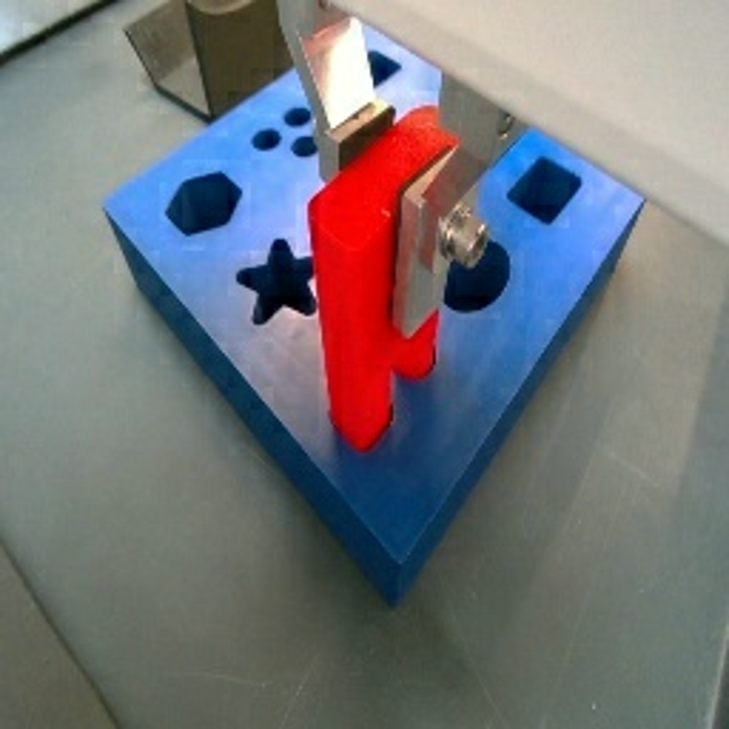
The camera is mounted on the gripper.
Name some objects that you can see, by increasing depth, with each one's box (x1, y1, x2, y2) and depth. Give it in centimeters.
1. blue shape sorter block: [105, 34, 644, 604], 24.3 cm
2. metal angle bracket: [125, 0, 290, 120], 34.4 cm

